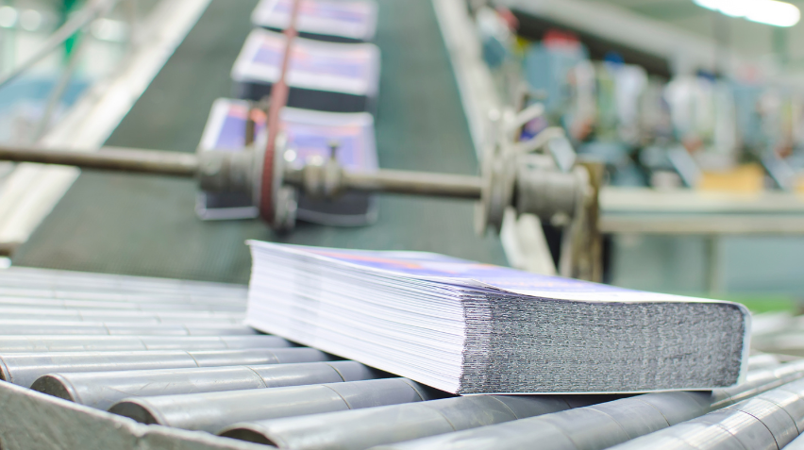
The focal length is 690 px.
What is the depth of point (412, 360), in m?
0.385
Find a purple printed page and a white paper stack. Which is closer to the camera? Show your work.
Purple printed page: at (297, 133), depth ≈ 92.8 cm
White paper stack: at (492, 324), depth ≈ 36.3 cm
Comparison: 36.3 < 92.8
Closer to the camera: white paper stack
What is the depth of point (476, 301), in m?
0.358
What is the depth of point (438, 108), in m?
1.165
